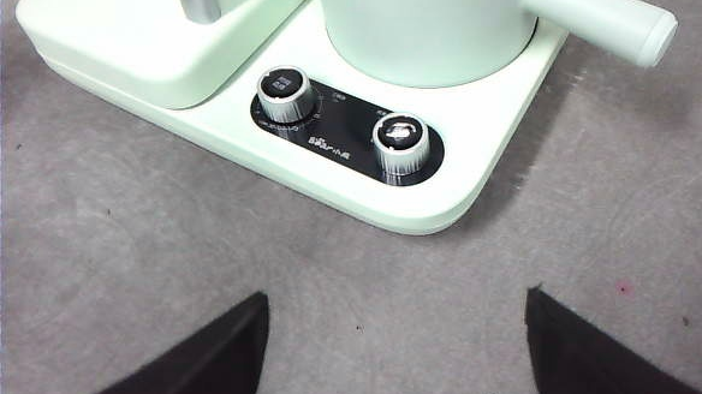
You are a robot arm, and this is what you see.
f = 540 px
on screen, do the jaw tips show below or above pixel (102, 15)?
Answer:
Below.
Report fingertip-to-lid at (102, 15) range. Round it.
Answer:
Around 35 cm.
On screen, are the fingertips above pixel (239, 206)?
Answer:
No.
